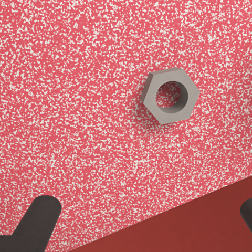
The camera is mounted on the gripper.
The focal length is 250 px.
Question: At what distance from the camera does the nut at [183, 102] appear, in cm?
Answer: 20.0 cm

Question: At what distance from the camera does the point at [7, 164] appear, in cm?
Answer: 21.8 cm

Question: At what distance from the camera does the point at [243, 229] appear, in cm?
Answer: 130.3 cm

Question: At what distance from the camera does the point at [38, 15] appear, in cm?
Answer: 18.6 cm

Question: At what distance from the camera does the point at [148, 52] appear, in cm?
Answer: 19.9 cm

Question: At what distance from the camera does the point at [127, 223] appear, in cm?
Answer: 24.5 cm

